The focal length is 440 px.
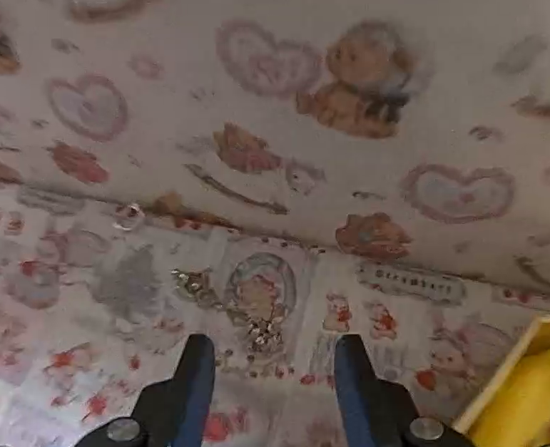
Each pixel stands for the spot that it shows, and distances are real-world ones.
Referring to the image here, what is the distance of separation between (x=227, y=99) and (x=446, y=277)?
0.111m

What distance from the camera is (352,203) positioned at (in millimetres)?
153

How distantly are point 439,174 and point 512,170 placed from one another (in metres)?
0.024

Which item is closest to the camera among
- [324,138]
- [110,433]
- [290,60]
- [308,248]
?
[110,433]

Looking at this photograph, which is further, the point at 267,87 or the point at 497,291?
the point at 497,291

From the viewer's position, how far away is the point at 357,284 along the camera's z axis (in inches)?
6.64

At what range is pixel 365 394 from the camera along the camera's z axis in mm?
89

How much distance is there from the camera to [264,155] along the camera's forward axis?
14.6cm

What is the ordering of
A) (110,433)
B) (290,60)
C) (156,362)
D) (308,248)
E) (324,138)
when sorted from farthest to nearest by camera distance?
1. (308,248)
2. (156,362)
3. (324,138)
4. (290,60)
5. (110,433)

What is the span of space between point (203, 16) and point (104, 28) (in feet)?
0.112

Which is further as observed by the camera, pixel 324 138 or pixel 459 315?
pixel 459 315

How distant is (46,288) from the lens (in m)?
0.173

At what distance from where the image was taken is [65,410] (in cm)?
14.2

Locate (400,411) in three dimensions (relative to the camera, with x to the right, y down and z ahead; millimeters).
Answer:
(26, 39, 83)

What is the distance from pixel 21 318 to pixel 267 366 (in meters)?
0.109

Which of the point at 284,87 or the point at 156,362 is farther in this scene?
the point at 156,362

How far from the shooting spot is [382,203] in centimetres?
14.8

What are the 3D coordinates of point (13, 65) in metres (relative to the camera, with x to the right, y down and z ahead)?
(-0.097, -0.059, 0.134)

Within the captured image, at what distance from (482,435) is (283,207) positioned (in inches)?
4.24

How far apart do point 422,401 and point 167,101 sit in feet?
0.447

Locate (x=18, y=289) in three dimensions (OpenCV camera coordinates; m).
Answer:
(-0.116, 0.029, 0.172)

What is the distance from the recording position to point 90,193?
0.196m

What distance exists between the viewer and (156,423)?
7.9 cm
